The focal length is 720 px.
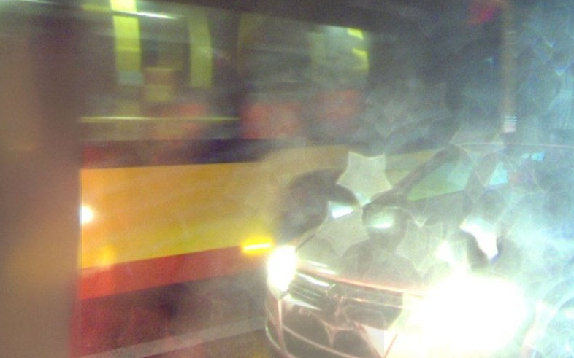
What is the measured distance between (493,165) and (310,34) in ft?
13.1

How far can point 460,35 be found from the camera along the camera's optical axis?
7.71m

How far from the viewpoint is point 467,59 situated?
792 centimetres

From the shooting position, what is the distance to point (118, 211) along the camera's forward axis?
4942 millimetres

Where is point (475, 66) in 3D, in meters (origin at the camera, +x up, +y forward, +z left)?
(1.21, 8.06, -2.10)

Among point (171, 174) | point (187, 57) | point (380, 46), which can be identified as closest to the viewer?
point (171, 174)

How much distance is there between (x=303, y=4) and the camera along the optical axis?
20.5 feet

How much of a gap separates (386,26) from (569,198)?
270cm

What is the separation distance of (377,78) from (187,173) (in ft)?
7.37

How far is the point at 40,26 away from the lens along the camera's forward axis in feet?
17.1

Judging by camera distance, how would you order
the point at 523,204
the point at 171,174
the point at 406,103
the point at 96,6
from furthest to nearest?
1. the point at 406,103
2. the point at 96,6
3. the point at 171,174
4. the point at 523,204

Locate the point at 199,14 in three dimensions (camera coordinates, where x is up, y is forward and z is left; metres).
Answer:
(1.69, 7.66, 0.93)

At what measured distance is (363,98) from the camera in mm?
8053

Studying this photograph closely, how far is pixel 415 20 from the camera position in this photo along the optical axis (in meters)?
7.11

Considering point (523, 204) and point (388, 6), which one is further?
point (388, 6)

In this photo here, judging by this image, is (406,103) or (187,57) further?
(406,103)

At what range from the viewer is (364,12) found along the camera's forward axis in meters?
6.69

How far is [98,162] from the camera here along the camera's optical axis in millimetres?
4789

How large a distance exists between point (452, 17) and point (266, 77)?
292 centimetres

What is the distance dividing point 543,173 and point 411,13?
2338mm

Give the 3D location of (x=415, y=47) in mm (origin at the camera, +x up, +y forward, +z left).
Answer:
(1326, 7489, -1339)

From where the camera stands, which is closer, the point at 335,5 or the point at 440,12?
the point at 335,5

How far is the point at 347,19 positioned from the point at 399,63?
1.47m
